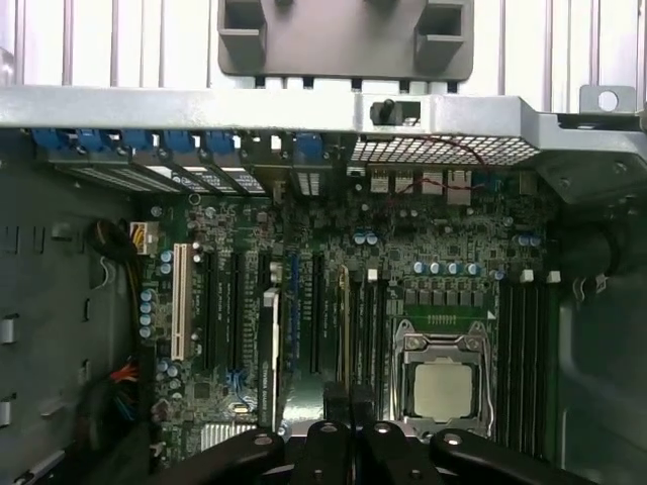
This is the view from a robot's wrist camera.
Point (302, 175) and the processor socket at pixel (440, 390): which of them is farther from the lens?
The farther one is the processor socket at pixel (440, 390).
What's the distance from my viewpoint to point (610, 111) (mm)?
Estimated at 174mm.
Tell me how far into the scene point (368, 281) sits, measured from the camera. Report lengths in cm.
I'd say 30cm.
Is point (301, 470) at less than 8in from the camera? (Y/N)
Y
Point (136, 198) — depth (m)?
It's roughly 0.30m from the lens.
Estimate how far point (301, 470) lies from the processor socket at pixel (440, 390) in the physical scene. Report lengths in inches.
approx 9in
